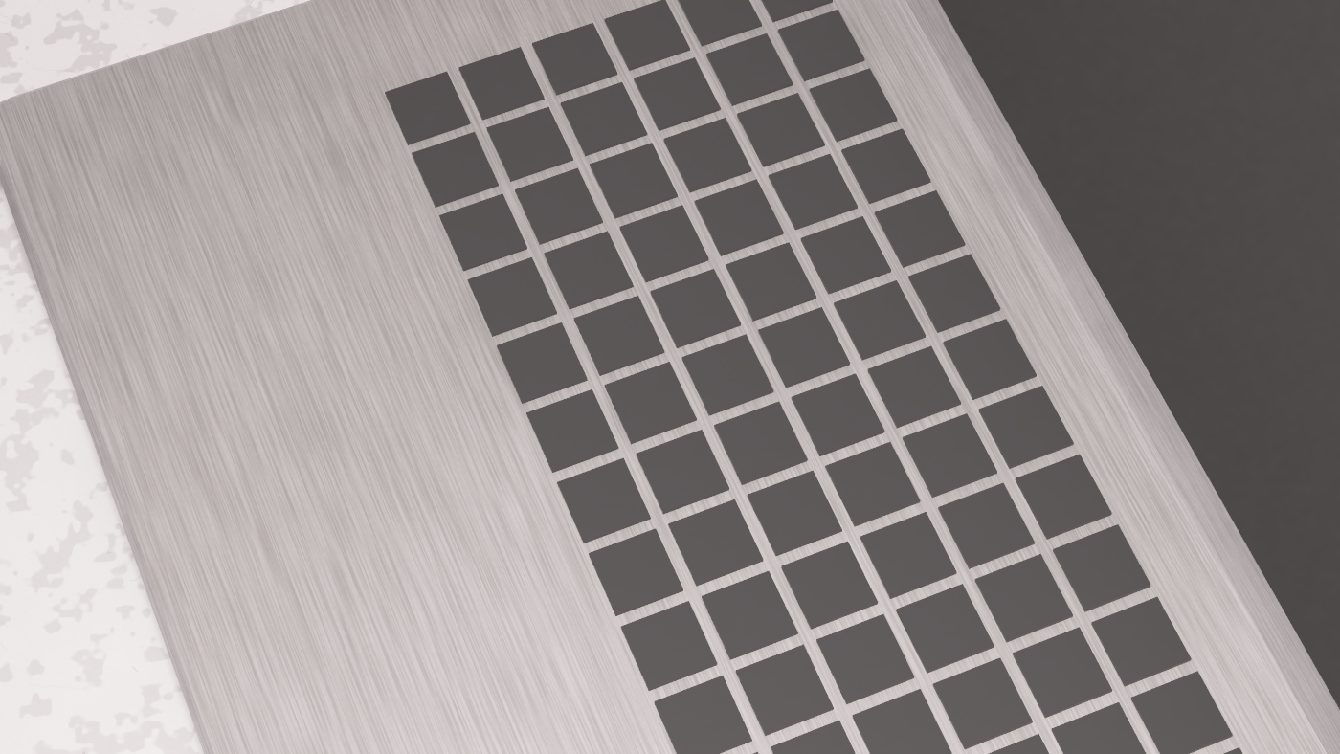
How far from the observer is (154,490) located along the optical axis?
2.097 feet

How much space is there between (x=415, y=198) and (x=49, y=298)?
3.46 inches

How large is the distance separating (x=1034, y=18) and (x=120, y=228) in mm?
219

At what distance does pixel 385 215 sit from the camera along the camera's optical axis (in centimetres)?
67.5

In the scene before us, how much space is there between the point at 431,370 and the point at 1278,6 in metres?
0.204

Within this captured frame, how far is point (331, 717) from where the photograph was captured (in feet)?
2.011

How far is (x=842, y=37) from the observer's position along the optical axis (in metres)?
0.699

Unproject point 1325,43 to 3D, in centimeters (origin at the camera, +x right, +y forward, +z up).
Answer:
(13.6, 59.5, 6.9)

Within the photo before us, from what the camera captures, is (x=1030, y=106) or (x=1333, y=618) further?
(x=1030, y=106)

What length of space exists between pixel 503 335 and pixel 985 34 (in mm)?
136

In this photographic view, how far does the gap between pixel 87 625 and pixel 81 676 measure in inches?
0.48

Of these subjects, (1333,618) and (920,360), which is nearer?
(1333,618)

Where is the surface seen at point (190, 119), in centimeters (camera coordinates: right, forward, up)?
(-11.5, 68.8, 6.2)

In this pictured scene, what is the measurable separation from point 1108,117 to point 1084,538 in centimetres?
9.6

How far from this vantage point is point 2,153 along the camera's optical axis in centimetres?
68.3

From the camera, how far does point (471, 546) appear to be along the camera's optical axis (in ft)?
2.076

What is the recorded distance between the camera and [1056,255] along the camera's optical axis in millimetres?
668

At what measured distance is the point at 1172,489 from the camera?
640 mm

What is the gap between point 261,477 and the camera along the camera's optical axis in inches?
25.23

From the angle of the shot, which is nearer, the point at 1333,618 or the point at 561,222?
the point at 1333,618

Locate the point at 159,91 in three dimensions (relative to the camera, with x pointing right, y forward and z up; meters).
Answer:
(-0.123, 0.692, 0.069)
